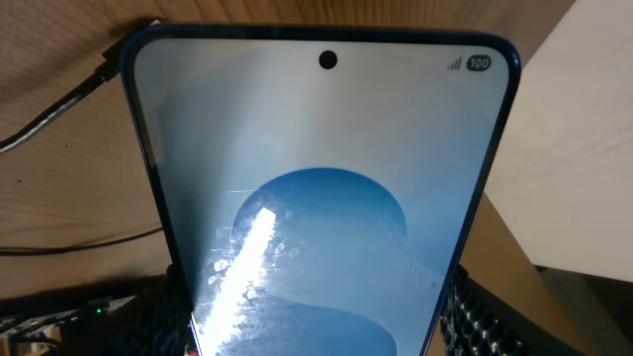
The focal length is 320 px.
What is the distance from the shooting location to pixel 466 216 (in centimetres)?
7.6

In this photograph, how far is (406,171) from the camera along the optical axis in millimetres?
70

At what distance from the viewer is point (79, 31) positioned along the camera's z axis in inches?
5.31

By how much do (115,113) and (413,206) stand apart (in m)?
0.185

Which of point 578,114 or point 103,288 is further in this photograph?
point 103,288

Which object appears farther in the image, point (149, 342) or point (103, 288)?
point (103, 288)

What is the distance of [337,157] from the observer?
0.069 m

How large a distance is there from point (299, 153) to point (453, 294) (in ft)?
0.186

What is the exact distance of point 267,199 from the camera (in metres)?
0.073

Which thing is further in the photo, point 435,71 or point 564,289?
point 564,289

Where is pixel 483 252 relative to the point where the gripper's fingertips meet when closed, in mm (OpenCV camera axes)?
(445, 168, 770)

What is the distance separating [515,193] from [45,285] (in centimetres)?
85.9

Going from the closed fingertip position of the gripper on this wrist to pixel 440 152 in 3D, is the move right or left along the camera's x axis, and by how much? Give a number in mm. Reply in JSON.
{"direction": "right", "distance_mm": 27}

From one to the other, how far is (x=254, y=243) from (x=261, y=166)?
0.068 ft

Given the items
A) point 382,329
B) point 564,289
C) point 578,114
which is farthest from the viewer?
point 564,289

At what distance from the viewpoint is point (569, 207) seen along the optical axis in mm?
554

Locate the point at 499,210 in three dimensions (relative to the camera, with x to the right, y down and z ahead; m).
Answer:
(0.485, 0.086, 0.857)

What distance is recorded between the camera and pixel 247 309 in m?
0.089

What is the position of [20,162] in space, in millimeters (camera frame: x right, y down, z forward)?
(-178, -9, 189)

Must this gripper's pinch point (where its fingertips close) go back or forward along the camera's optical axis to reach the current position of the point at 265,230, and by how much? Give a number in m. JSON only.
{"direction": "back", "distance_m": 0.019}

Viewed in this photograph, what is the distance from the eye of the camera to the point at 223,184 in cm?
7.1

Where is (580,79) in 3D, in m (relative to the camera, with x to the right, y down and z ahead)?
(0.318, -0.120, 0.387)

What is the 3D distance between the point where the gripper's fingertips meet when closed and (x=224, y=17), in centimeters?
14.0

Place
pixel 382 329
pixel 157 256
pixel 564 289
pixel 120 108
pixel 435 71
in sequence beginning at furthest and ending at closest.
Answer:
pixel 564 289, pixel 157 256, pixel 120 108, pixel 382 329, pixel 435 71

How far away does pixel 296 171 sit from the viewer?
0.070 m

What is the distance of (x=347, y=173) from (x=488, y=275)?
933mm

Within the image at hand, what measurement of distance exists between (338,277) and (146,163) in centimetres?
5.3
